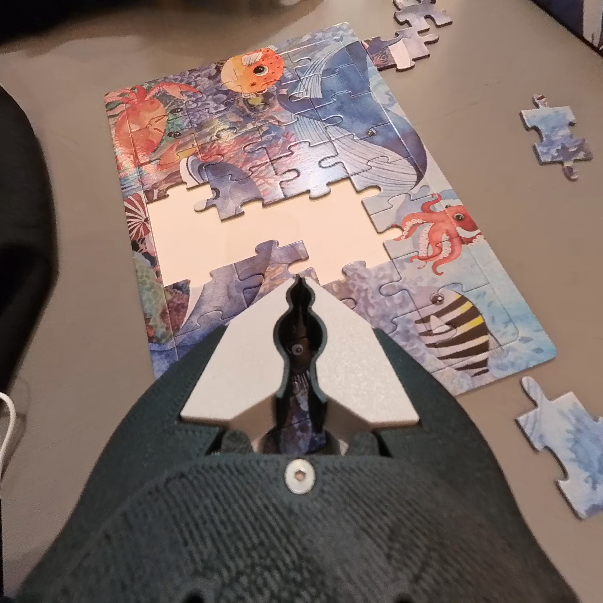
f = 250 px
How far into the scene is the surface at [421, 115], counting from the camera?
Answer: 190 mm
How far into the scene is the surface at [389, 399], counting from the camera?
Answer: 69 mm
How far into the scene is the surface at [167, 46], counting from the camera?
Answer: 224 mm
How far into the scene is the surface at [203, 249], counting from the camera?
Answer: 168 mm
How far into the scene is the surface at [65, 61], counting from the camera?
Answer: 225 mm
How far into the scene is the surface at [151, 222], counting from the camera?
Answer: 175 mm
